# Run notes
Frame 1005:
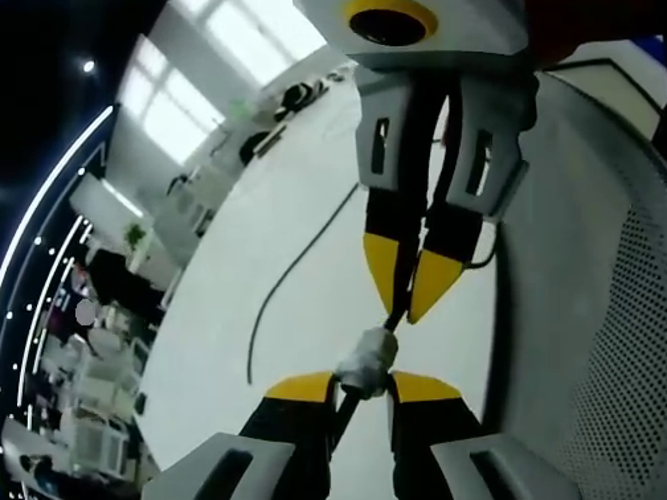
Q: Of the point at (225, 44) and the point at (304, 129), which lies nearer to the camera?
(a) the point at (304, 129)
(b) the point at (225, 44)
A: a
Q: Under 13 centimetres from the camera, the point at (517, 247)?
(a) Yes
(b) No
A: b
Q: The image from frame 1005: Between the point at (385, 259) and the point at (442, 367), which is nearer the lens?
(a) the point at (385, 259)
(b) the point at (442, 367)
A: a
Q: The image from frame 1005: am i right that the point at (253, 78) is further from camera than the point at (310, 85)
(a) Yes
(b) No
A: a
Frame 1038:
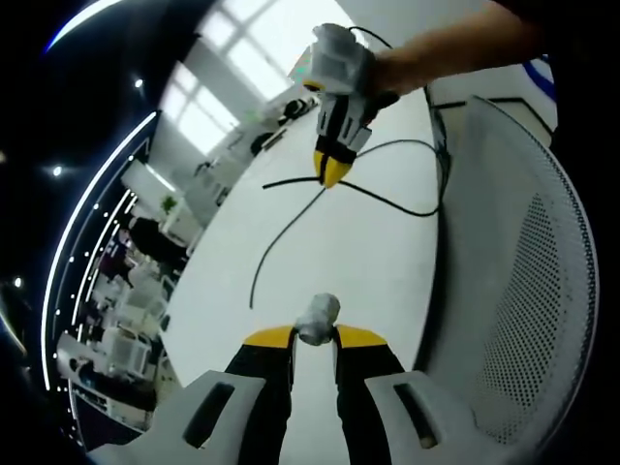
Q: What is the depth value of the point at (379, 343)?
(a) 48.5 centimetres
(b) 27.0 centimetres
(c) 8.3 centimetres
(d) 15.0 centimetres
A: c
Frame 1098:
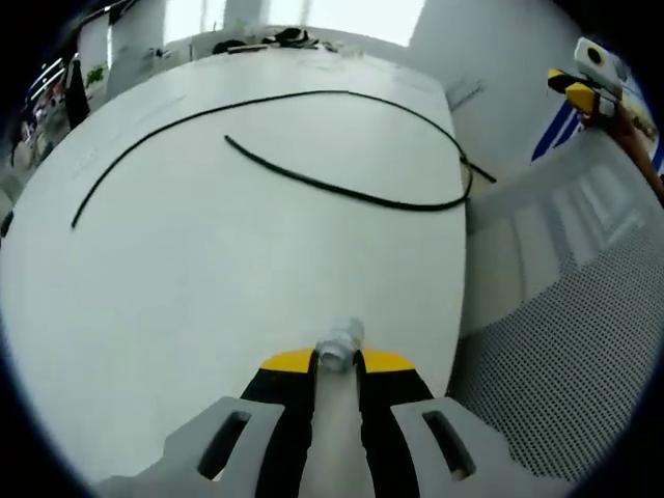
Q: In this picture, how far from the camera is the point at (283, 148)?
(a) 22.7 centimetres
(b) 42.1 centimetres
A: a
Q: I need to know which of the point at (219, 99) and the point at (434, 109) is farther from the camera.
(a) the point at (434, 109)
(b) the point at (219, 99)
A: a
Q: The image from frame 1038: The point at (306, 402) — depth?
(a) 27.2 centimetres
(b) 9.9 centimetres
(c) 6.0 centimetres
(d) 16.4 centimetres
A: a
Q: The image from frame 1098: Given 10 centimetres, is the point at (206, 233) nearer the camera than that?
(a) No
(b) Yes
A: a
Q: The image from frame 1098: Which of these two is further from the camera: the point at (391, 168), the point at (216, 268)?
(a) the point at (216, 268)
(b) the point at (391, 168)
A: b
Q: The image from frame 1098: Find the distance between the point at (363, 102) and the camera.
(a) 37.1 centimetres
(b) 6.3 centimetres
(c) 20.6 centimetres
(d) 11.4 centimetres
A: a
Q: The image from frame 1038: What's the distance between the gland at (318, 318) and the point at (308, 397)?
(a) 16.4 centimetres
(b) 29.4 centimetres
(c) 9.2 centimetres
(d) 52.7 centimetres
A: b
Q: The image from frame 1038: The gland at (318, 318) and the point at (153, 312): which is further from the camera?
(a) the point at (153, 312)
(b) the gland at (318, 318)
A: a
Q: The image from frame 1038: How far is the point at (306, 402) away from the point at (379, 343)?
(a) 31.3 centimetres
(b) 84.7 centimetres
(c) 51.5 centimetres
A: a
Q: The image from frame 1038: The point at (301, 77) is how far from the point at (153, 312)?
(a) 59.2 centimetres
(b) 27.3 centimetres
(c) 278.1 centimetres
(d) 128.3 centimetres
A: c
